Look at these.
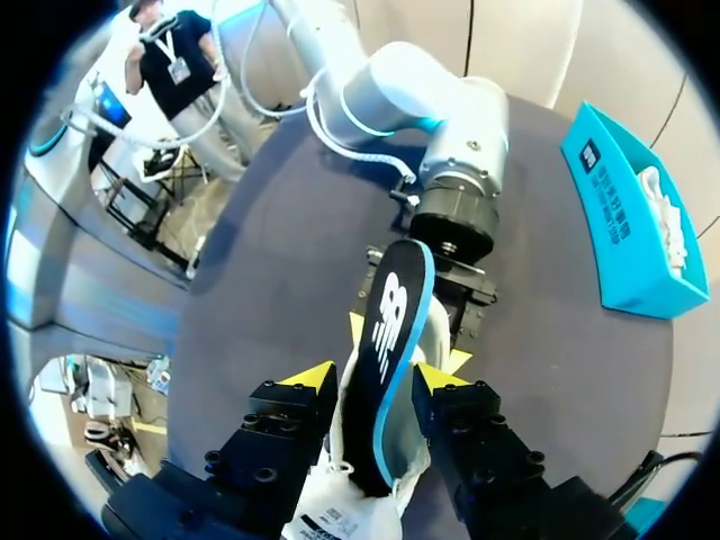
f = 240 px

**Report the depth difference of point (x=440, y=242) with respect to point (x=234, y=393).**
-6 centimetres

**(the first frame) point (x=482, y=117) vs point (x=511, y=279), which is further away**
Point (x=511, y=279)

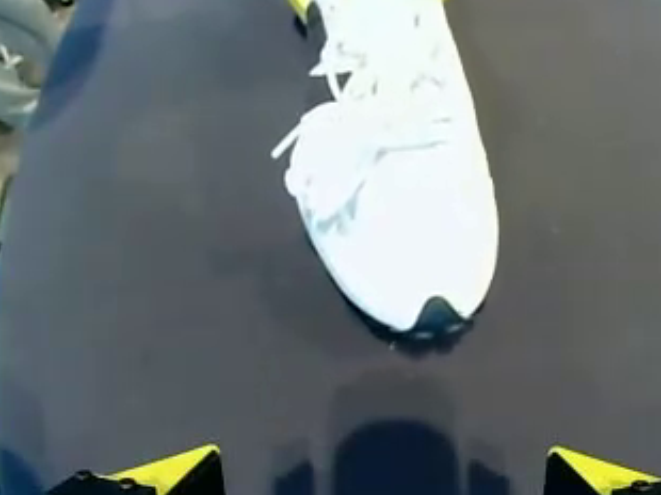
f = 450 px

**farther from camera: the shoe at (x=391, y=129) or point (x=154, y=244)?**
Point (x=154, y=244)

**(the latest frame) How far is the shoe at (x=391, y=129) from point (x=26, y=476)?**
33 centimetres

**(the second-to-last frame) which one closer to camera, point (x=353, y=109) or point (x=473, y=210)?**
Point (x=473, y=210)

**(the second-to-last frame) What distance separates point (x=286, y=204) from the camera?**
33 centimetres

